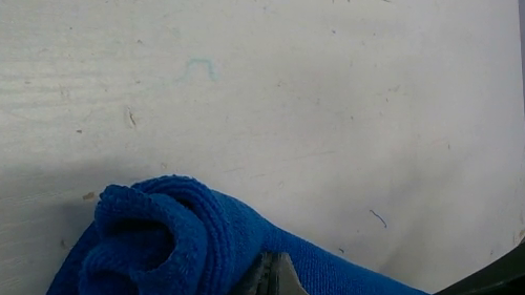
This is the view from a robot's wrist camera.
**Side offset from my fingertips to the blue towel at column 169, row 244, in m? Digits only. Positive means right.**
-0.027

